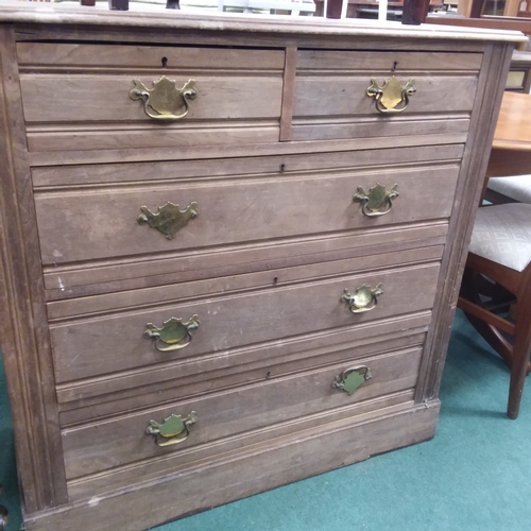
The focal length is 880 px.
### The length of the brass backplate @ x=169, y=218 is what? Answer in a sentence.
It's about 0.4 feet long.

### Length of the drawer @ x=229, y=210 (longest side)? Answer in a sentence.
It's about 2.7 feet long.

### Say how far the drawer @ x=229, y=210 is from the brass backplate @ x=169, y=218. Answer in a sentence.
It comes to 0.4 feet.

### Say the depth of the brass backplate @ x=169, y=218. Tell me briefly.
5.4 feet or so.

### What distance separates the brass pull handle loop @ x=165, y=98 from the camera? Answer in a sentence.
That's 5.1 feet.

